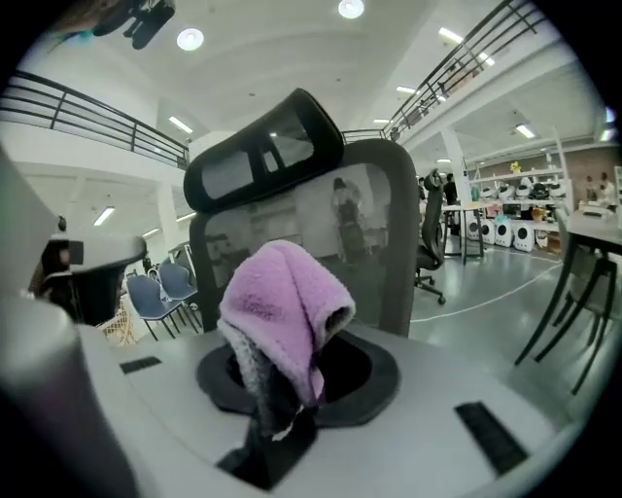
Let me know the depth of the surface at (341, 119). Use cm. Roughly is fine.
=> 555cm
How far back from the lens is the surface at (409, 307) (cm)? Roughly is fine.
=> 16cm
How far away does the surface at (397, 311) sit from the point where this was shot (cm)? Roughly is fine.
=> 17cm
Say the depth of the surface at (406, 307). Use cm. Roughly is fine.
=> 16cm
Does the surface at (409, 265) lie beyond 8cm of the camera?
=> yes
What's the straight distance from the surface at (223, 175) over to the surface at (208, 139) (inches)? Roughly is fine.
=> 157in
